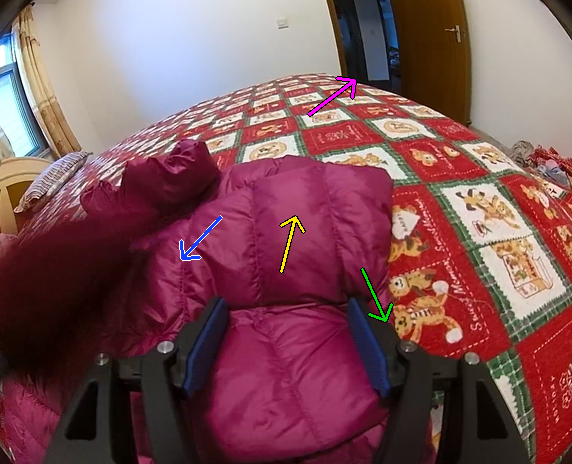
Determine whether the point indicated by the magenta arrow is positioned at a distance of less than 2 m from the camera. no
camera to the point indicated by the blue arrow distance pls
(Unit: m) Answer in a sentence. I'd estimate 0.144 m.
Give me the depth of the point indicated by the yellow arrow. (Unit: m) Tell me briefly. Approximately 0.132 m.
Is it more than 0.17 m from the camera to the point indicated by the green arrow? no
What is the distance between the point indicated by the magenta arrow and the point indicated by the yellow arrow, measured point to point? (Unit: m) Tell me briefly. Just about 4.056 m.
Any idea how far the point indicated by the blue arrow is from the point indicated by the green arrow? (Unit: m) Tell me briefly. Just about 0.128 m.
